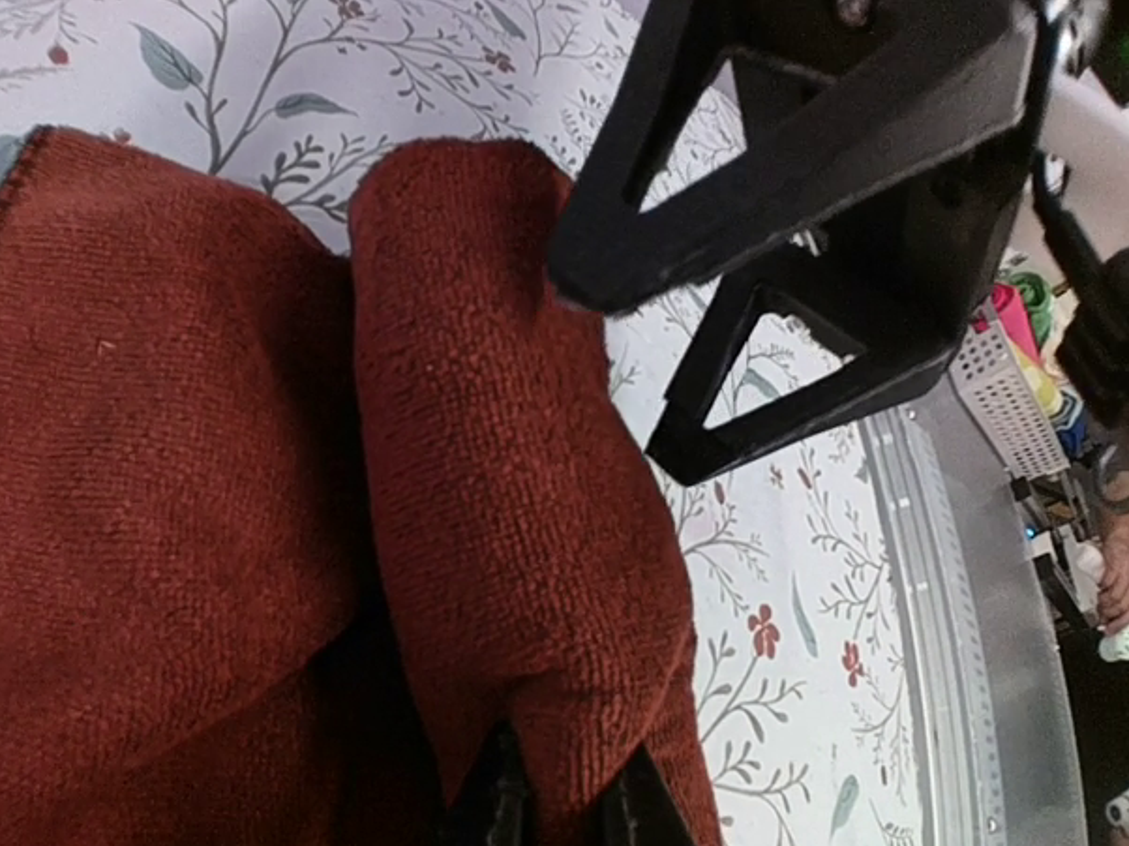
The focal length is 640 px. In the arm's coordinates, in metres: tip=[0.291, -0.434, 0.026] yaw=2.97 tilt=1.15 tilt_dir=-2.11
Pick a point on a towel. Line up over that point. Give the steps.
Towel: pixel (317, 514)
Spot straight below the gripper: (563, 745)
Offset right in the picture ≈ -0.042 m
Offset up in the picture ≈ 0.032 m
Picture right, in the arm's axes = (cos(yaw), sin(yaw)) = (cos(2.97), sin(2.97)) = (-0.985, 0.171)
Picture up, in the arm's axes = (-sin(yaw), cos(yaw)) = (-0.171, -0.985)
Move = offset right * picture right + offset up * picture up = -0.042 * (-0.985, 0.171) + 0.032 * (-0.171, -0.985) = (0.036, -0.039) m
New position = tip + move = (0.291, -0.434) + (0.036, -0.039) = (0.327, -0.473) m
Length of the move = sqrt(0.036^2 + (-0.039)^2) = 0.053 m
Lined up to begin with (within 0.02 m)? 0.053 >= 0.02, so no
